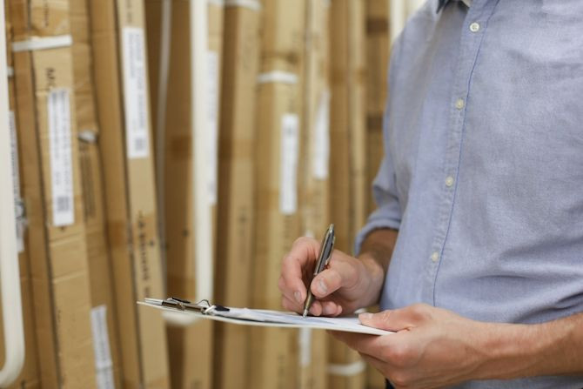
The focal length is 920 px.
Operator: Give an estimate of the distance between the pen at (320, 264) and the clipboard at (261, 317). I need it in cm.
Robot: ~17.0 centimeters
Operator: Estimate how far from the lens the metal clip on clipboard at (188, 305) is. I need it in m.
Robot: Depth: 1.169 meters.
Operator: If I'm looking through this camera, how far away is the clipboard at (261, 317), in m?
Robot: Around 1.140 meters.
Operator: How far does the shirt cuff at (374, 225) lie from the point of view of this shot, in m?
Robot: Maybe 1.524 meters.
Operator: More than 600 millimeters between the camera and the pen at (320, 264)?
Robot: yes
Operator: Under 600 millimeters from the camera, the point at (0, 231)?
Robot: no
